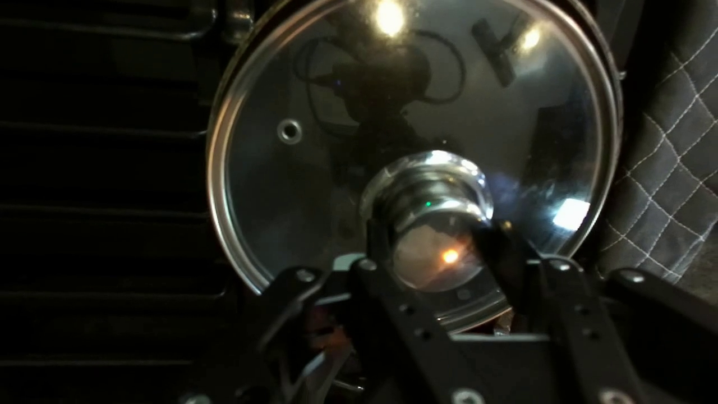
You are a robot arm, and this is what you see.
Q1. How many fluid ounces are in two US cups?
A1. There are 16 US fluid ounces in two US cups.

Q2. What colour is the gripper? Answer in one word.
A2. Black

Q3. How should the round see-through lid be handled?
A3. Grip it firmly by the central knob and lift it straight up, keeping it level.

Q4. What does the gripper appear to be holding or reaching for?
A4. The lid's shiny knob

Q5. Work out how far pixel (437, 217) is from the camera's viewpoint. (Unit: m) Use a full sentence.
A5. Relative to the camera, pixel (437, 217) sits at a depth of 0.158 metres.

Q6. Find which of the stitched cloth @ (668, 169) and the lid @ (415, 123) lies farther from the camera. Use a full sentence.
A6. Of the stitched cloth @ (668, 169) and the lid @ (415, 123), the more distant from the viewpoint is the stitched cloth.

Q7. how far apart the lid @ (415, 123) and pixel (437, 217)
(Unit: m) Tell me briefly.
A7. From the lid @ (415, 123) to pixel (437, 217) it is 0.054 metres.

